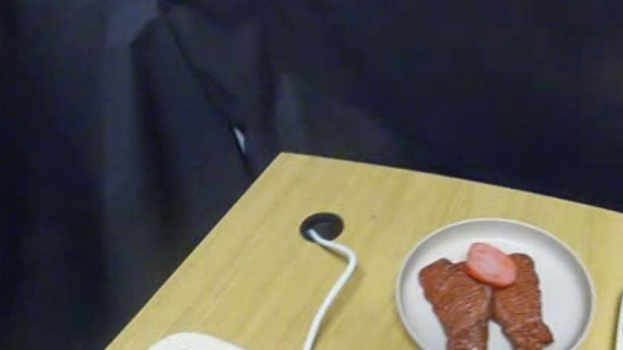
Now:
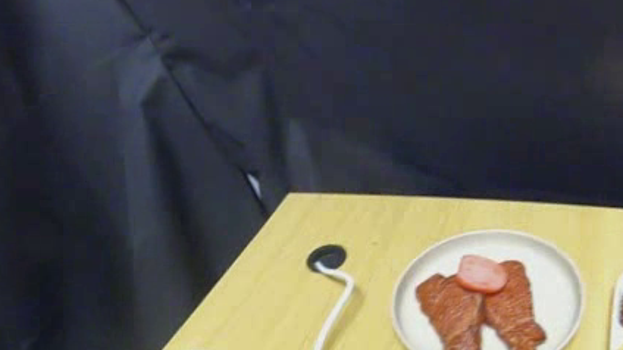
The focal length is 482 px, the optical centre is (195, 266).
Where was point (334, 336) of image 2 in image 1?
[330, 316]
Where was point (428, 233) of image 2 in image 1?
[432, 213]
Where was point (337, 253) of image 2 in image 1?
[332, 223]
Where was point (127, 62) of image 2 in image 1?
[119, 1]
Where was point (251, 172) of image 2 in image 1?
[238, 126]
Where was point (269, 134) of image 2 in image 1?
[262, 88]
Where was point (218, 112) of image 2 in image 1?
[209, 62]
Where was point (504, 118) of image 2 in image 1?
[519, 104]
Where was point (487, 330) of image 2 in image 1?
[494, 326]
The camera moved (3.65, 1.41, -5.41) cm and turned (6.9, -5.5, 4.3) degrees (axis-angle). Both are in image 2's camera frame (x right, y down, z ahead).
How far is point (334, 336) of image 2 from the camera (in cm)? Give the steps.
In image 1: (330, 316)
Lens distortion: too large to triangulate
Depth by eye ≈ 50.9 cm
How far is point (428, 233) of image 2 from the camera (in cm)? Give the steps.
In image 1: (432, 213)
Lens distortion: too large to triangulate
Depth by eye ≈ 56.7 cm
